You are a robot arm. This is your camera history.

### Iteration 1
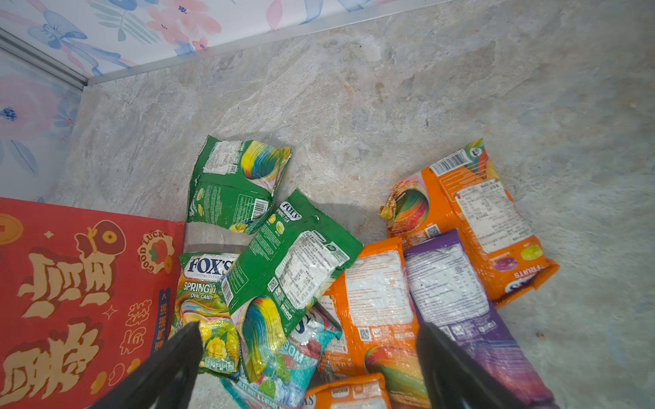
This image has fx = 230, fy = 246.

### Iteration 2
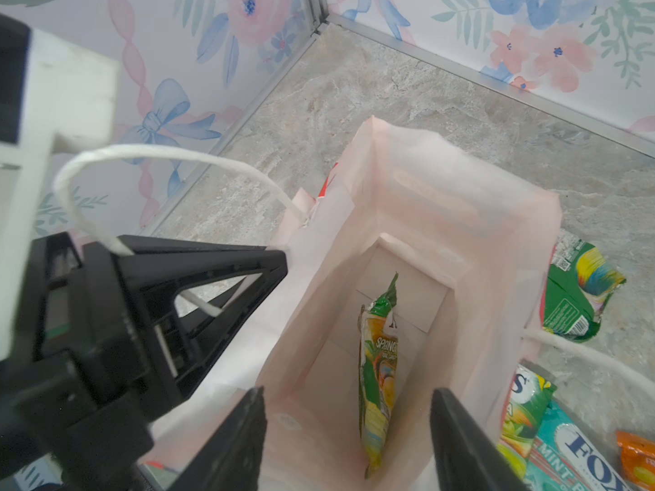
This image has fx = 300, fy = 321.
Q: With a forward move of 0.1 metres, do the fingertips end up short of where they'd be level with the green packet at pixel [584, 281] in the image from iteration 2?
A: yep
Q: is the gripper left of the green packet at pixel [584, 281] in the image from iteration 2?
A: yep
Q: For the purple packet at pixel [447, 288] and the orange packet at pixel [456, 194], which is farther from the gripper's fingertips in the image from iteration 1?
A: the orange packet
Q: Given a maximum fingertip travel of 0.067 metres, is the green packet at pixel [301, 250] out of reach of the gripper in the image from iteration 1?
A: yep
